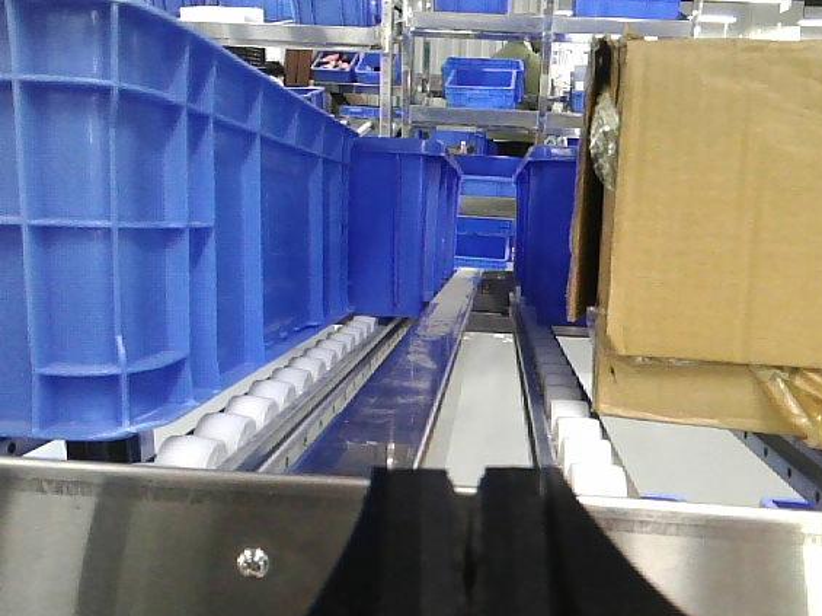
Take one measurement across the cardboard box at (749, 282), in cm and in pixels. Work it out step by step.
True size ≈ 18.7 cm
Endpoints: (749, 41), (749, 428)
Size in the image = 428 - 41 = 387 px
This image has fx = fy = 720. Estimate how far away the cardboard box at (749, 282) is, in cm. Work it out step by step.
Distance = focal length · true size / size in the image = 720 · 18.7 / 387 = 34.8 cm
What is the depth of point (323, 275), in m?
0.578
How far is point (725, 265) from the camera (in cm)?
34.7
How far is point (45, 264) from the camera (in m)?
0.261
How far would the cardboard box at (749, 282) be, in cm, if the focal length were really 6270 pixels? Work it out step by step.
Distance = focal length · true size / size in the image = 6270 · 18.7 / 387 = 303.0 cm
